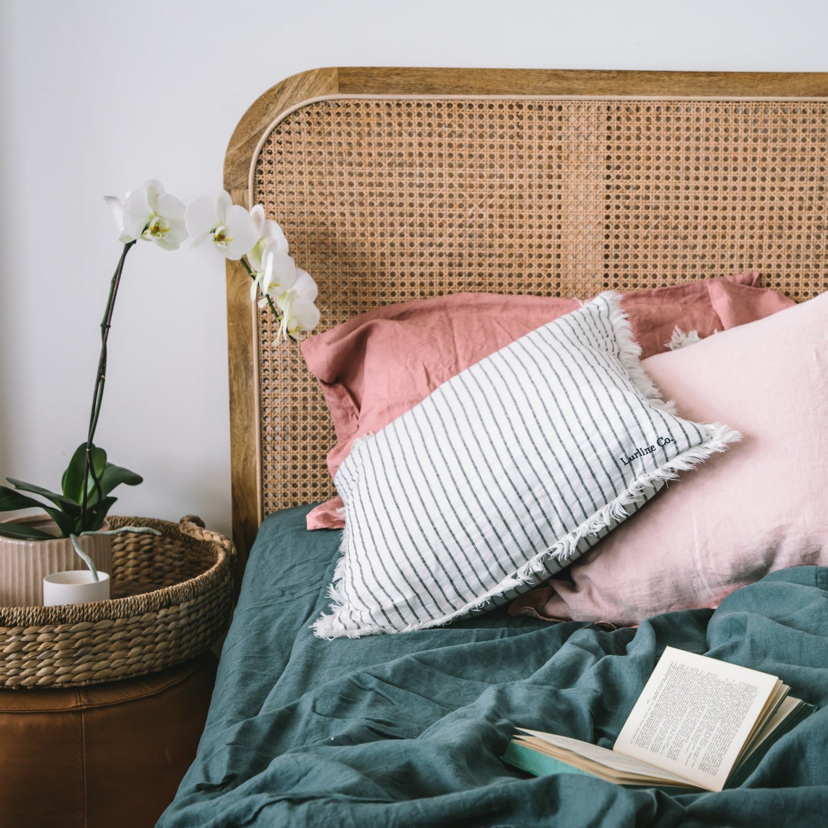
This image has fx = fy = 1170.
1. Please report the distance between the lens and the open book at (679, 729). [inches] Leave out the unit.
42.0
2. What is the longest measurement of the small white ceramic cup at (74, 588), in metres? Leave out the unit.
0.085
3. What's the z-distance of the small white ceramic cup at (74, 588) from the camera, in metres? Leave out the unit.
1.503
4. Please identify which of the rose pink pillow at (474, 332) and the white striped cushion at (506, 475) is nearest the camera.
white striped cushion
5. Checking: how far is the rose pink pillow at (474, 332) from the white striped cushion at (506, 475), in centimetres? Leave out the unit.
41.9
